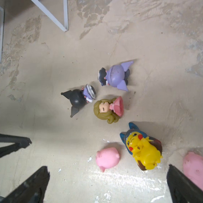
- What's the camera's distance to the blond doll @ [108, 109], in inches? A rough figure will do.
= 8
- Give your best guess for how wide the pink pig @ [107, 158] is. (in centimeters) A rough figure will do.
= 4
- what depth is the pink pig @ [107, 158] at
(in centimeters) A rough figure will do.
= 20
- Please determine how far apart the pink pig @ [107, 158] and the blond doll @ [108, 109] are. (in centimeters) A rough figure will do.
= 8
